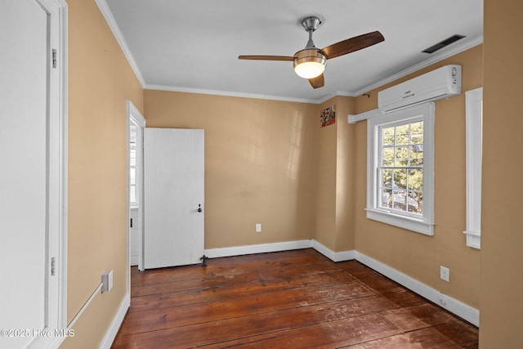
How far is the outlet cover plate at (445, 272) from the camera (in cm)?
253.3
